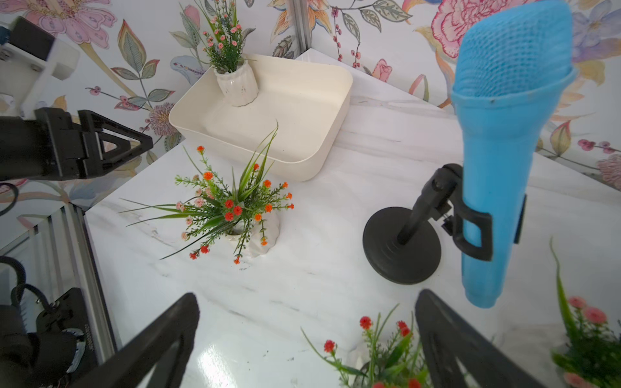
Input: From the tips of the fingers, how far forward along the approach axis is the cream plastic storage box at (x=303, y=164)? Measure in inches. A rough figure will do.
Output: 11 in in the pointing direction.
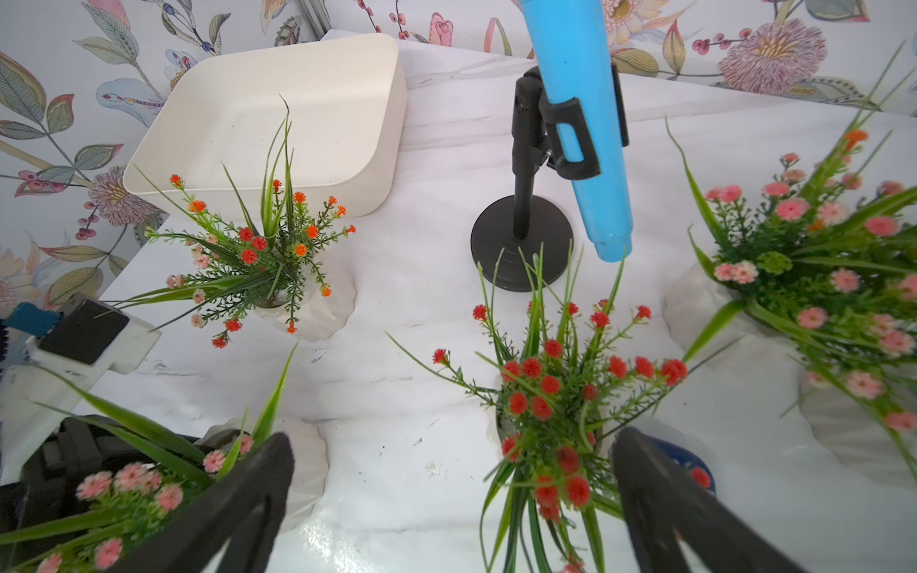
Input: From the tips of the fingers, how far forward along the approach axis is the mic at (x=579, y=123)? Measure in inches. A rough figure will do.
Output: 5 in in the pointing direction.
